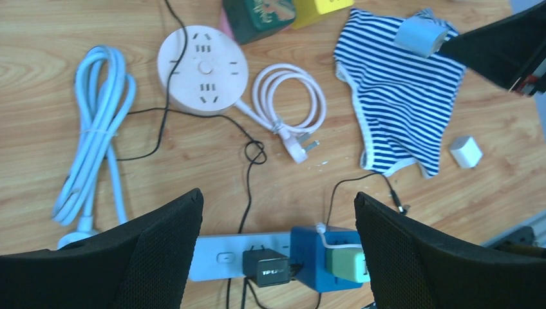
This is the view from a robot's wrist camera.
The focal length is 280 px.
To grab the yellow cube located at (317, 13), do I steer left or right?
Answer: right
Moving forward 100mm along where it's aimed, does the hand stay short of the yellow cube located at (317, 13)?
Answer: yep
